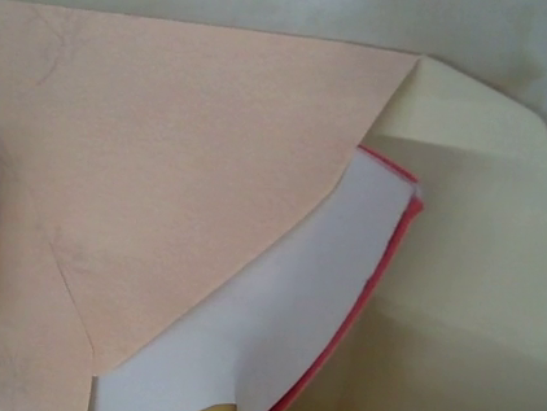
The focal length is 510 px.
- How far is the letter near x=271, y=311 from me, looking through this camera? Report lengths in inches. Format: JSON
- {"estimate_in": 3.5}
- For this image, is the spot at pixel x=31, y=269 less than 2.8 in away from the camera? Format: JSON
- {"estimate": false}
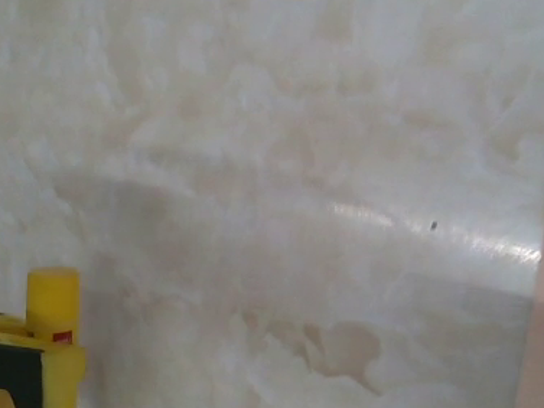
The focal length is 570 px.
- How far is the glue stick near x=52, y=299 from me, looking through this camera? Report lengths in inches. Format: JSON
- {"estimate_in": 11.2}
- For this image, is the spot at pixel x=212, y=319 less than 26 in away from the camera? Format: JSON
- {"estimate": true}
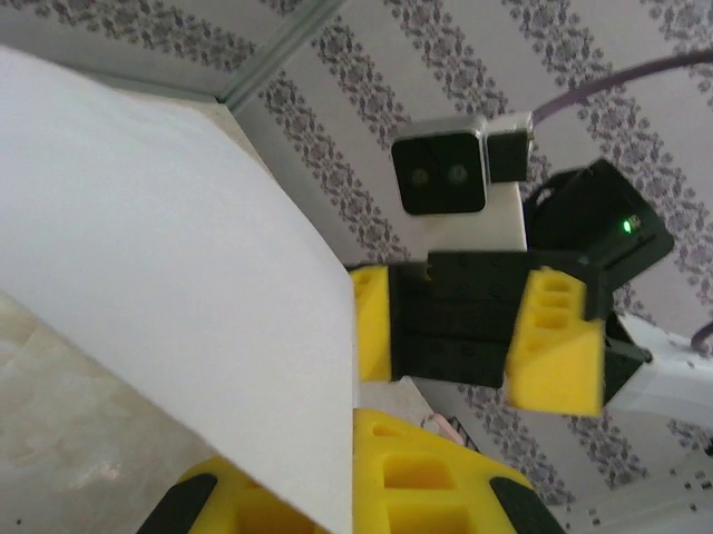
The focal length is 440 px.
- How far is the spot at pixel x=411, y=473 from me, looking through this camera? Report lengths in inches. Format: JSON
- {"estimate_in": 2.9}
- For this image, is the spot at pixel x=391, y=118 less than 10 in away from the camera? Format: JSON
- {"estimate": false}
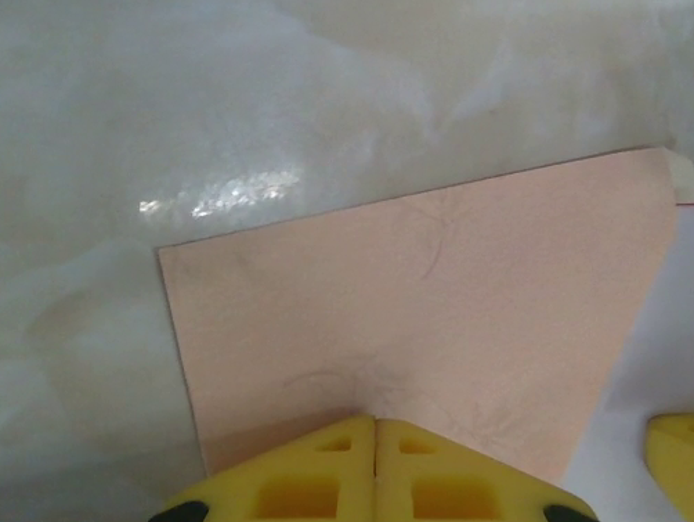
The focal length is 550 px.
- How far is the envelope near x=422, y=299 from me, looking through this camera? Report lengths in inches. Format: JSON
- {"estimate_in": 3.8}
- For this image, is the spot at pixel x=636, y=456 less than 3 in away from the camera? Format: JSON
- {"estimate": false}
